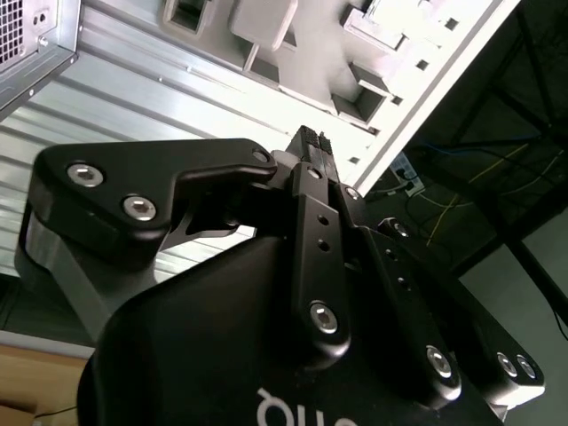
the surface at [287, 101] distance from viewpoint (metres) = 0.357
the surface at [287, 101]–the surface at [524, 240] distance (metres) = 1.343
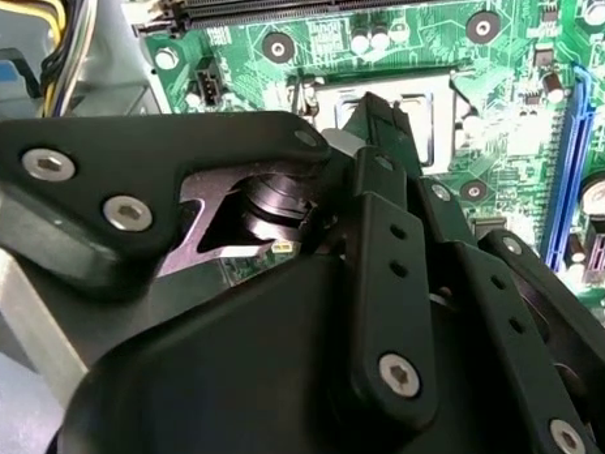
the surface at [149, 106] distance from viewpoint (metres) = 0.220
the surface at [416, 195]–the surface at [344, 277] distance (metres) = 0.050
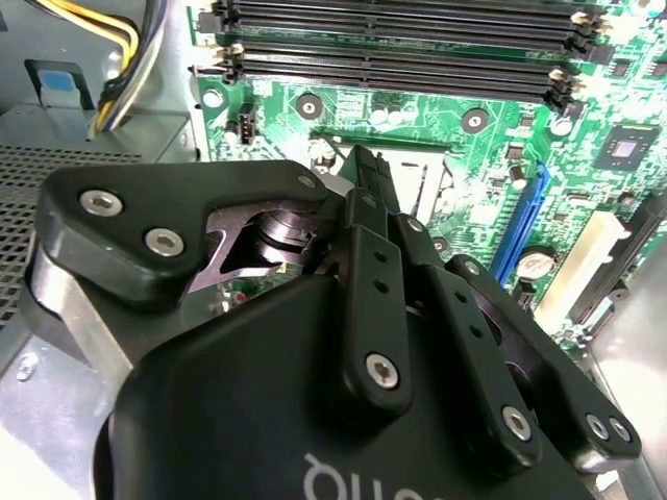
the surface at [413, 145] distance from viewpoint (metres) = 0.196
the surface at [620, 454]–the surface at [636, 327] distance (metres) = 0.208
